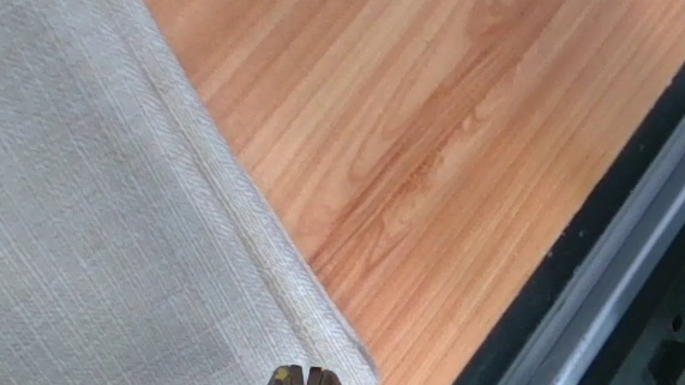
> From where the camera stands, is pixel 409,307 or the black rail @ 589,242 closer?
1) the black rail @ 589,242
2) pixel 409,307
2) pixel 409,307
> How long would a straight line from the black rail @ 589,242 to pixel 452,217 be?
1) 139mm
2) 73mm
2) 73mm
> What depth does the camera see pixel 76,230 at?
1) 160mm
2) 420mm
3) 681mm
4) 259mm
1) 160mm
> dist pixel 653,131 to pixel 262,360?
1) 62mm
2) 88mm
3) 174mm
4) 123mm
3) 174mm
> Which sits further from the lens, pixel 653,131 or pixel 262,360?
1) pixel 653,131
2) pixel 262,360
1) pixel 653,131
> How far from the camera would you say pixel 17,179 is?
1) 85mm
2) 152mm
2) 152mm
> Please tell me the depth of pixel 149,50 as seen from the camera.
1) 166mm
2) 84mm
1) 166mm
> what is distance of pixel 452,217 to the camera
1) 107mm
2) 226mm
2) 226mm
